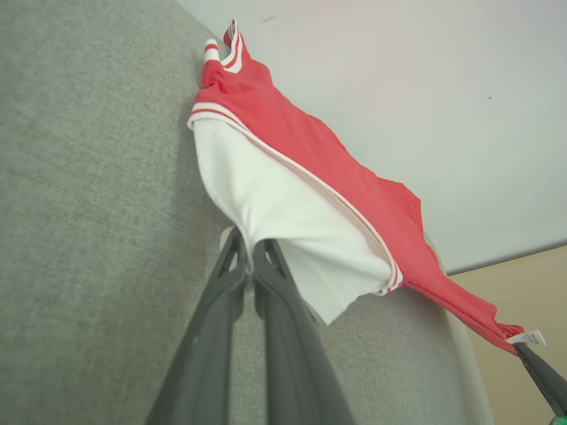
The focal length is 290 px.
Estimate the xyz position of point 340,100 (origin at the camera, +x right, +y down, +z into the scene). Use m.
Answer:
(0.096, -0.193, 0.505)

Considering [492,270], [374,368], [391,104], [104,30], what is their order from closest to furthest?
[104,30] → [374,368] → [391,104] → [492,270]

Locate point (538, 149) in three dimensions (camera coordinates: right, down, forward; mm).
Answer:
(546, -137, 665)

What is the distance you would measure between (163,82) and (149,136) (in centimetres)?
4.4

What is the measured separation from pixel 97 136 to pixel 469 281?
4.810 ft

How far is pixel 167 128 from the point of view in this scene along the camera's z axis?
5.28 inches

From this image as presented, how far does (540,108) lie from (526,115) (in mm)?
24

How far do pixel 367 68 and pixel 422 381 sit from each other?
419mm

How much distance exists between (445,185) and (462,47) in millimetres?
370

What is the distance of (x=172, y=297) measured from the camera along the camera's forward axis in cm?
10.4

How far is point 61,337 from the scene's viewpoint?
0.073 m

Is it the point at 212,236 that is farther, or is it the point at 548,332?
the point at 548,332

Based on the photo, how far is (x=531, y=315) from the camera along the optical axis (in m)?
1.134

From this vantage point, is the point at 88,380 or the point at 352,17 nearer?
the point at 88,380

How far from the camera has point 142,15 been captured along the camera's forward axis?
0.521 ft

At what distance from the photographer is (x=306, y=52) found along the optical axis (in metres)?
0.426

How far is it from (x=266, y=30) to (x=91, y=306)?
1.380 feet

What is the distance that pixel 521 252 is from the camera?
3.808ft

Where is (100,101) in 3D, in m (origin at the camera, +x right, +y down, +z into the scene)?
(-0.076, -0.047, 0.110)

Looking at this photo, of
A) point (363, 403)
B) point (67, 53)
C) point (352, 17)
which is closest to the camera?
point (67, 53)

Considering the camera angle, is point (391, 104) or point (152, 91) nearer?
point (152, 91)

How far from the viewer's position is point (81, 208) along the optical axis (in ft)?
0.291

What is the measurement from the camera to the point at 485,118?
0.575 m
